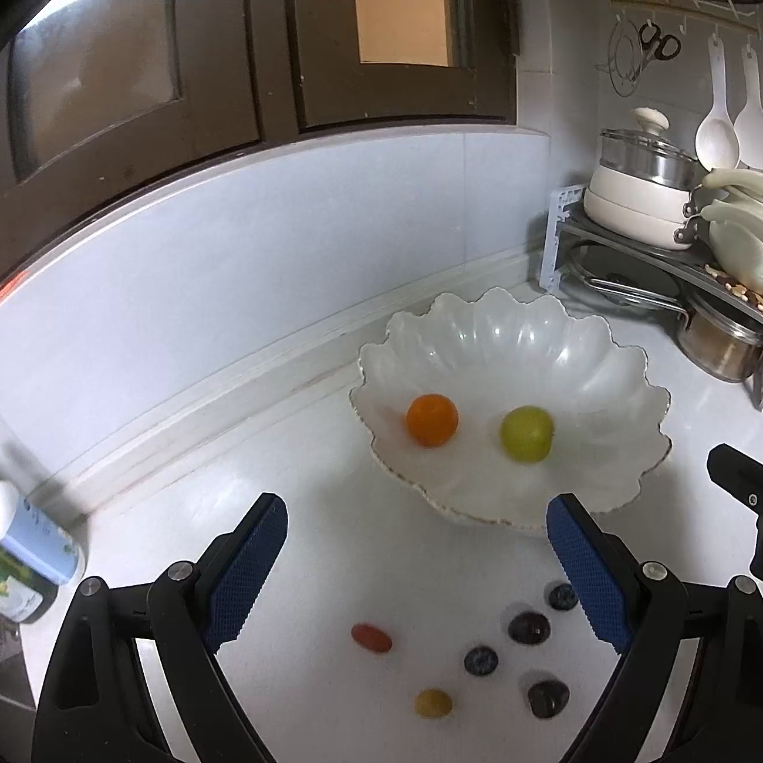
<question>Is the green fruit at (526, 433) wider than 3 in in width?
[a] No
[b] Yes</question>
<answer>[a] No</answer>
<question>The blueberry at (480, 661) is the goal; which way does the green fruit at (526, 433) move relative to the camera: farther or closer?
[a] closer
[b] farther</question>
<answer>[a] closer</answer>
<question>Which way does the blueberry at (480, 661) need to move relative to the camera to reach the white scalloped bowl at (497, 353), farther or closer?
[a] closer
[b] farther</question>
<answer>[b] farther</answer>
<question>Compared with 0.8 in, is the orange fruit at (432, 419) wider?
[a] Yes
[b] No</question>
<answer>[a] Yes</answer>
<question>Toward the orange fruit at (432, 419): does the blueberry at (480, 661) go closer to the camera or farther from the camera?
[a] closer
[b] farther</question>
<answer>[b] farther</answer>
